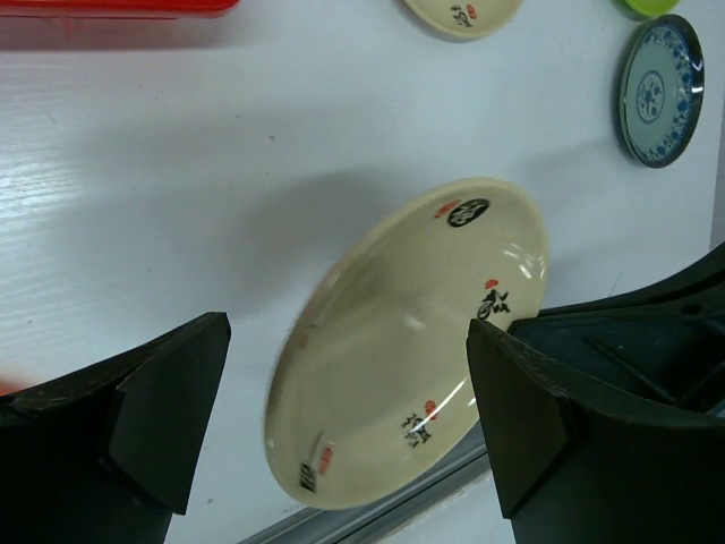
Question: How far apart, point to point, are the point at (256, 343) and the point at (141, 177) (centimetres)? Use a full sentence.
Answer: The segment joining the point at (256, 343) and the point at (141, 177) has a length of 13 cm.

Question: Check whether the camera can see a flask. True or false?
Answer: False.

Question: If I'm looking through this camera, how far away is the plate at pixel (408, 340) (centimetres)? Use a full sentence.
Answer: Measured from the camera, the plate at pixel (408, 340) is 20 cm away.

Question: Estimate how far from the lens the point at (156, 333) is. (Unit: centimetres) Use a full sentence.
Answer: In camera coordinates, the point at (156, 333) has a depth of 27 cm.

